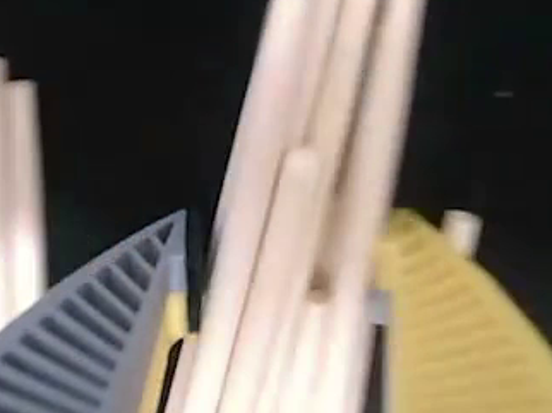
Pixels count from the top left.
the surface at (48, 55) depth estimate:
9.9 centimetres
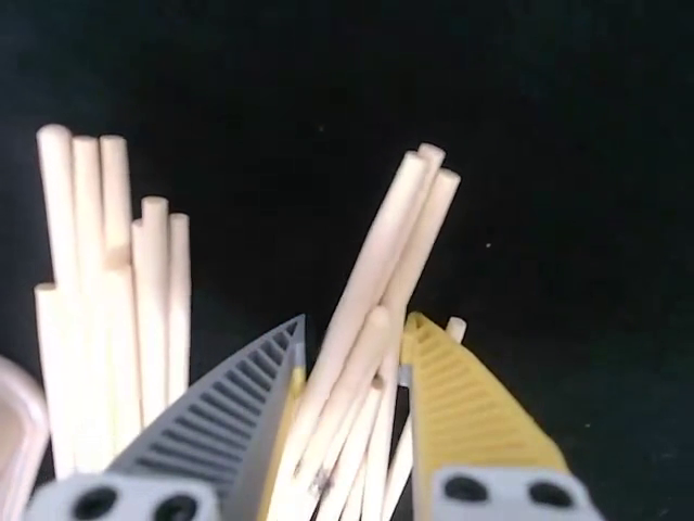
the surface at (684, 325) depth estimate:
12.1 centimetres
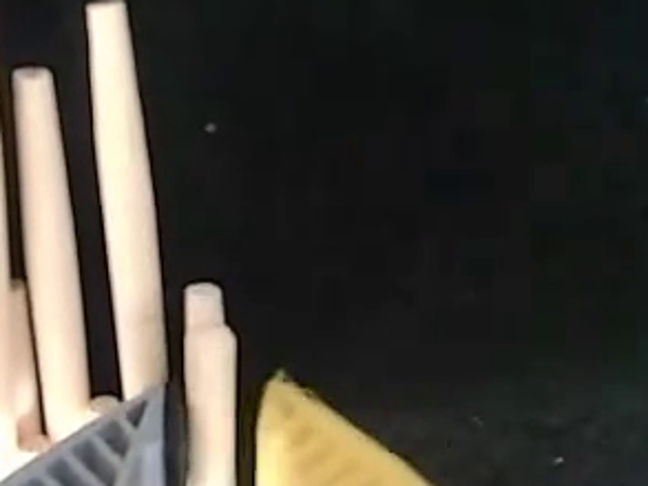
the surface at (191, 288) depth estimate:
12.2 centimetres
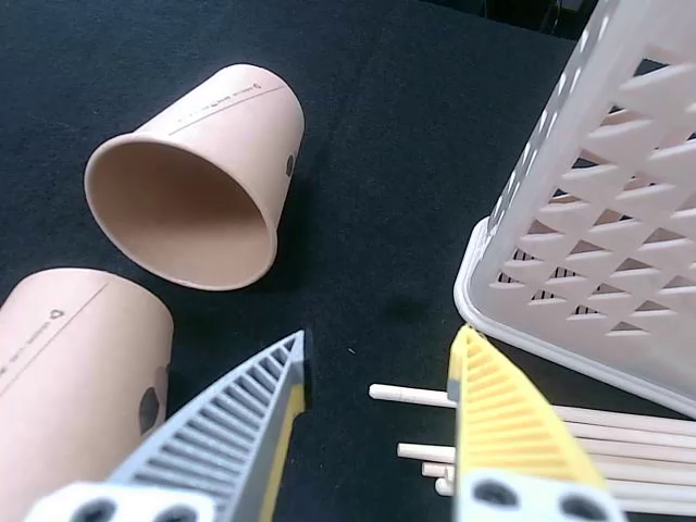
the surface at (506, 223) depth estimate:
17.8 centimetres
